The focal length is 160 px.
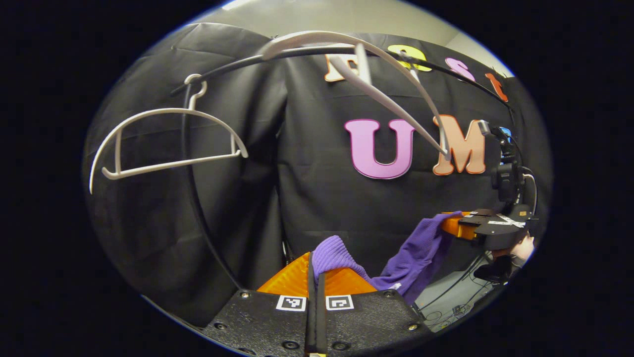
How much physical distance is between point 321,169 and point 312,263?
0.578m

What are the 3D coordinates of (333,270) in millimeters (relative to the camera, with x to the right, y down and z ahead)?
(12, 76, 100)

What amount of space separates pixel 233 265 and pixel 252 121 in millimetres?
657

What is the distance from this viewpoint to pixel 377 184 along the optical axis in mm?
600

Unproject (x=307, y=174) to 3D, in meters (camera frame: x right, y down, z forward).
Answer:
(-0.043, -0.030, 0.698)

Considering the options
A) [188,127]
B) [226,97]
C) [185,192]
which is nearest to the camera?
[188,127]

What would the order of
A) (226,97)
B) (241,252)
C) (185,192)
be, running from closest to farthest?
(185,192)
(226,97)
(241,252)

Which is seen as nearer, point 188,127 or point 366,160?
point 188,127

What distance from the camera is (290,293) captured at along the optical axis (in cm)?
7.0

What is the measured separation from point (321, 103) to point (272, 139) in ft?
0.918

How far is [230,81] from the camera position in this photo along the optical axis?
1.374ft

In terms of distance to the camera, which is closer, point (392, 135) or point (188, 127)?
point (188, 127)

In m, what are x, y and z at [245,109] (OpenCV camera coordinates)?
(-0.276, -0.308, 0.505)

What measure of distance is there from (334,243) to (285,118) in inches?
28.19

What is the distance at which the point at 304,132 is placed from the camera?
2.204 ft

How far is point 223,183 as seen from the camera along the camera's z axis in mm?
457

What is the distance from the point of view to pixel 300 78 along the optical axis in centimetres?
63.9

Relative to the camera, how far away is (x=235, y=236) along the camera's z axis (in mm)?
511

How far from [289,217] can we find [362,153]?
0.494 m

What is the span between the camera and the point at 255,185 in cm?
60.5

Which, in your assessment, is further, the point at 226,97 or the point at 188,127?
the point at 226,97

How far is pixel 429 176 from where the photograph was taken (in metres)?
0.517

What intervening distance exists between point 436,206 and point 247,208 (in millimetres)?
778
